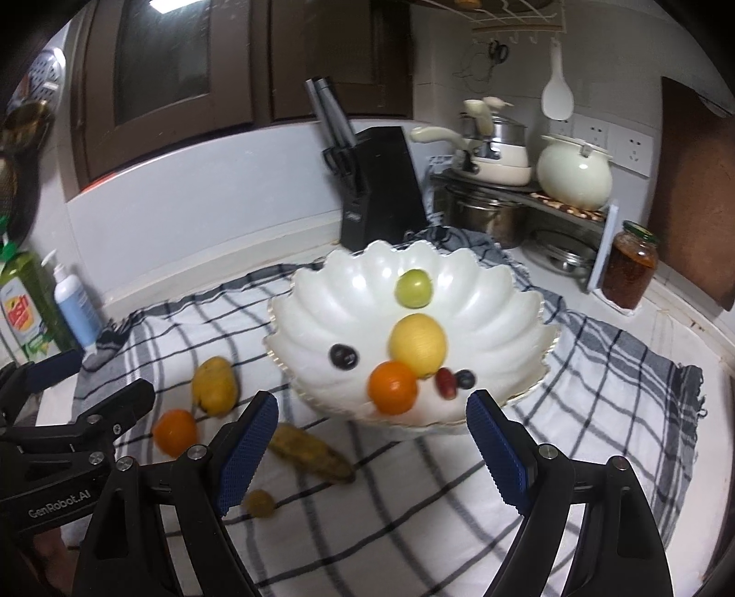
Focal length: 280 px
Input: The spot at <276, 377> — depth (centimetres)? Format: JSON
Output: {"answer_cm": 28.4}
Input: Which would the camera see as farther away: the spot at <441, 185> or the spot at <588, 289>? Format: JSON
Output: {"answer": "spot at <441, 185>"}
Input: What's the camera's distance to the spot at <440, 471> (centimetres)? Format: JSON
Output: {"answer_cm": 19.9}
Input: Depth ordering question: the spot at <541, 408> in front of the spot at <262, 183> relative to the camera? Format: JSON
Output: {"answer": true}
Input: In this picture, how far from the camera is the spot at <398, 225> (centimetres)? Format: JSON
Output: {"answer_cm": 50.7}
